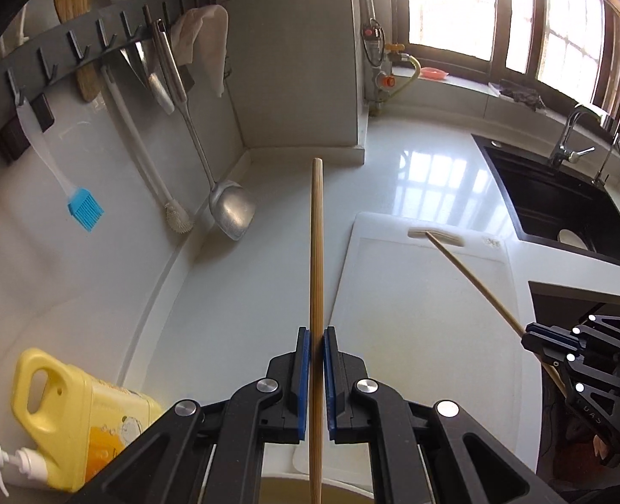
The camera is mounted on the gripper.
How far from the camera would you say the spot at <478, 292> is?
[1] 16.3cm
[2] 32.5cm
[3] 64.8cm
2
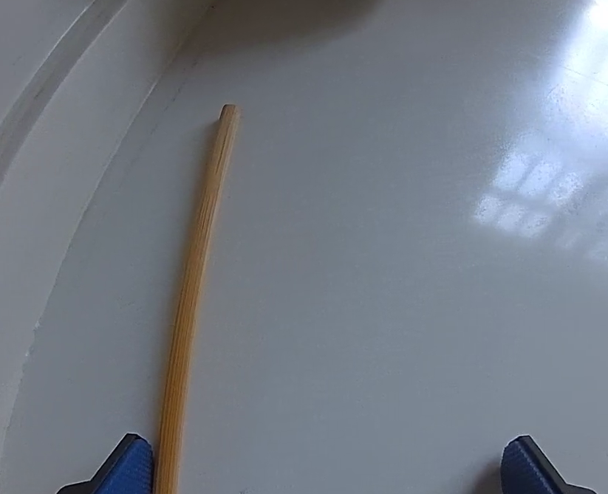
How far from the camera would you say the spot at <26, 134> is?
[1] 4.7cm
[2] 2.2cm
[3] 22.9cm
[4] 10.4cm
4
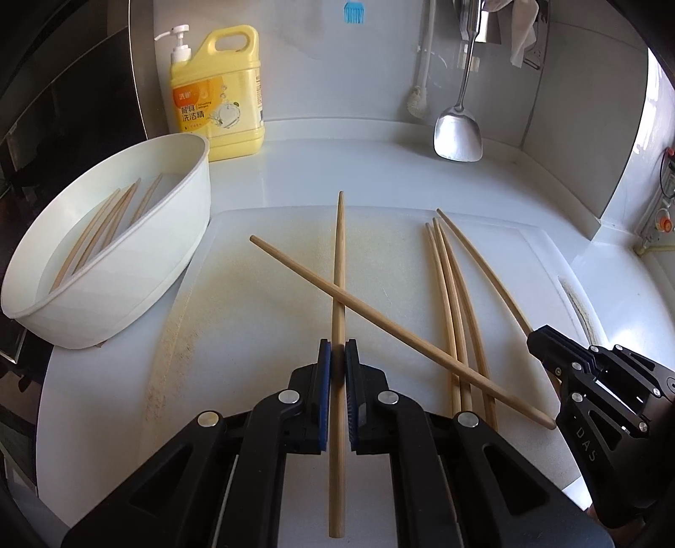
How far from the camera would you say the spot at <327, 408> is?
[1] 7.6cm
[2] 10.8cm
1
